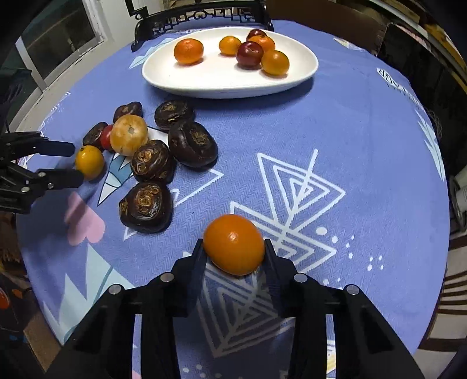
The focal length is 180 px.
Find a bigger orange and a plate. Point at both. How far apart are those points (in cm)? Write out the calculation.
Bigger orange: pixel (232, 241), depth: about 10.2 cm
Plate: pixel (218, 77), depth: about 19.7 cm
Difference across the image: about 18.6 cm
Depth difference = 19.7 - 10.2 = 9.5 cm
Distance = sqrt(difference across the image^2 + depth difference^2) = sqrt(18.6^2 + 9.5^2) = 20.9 cm
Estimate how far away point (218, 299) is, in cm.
11.2
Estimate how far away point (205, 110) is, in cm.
18.1
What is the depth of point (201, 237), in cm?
13.0
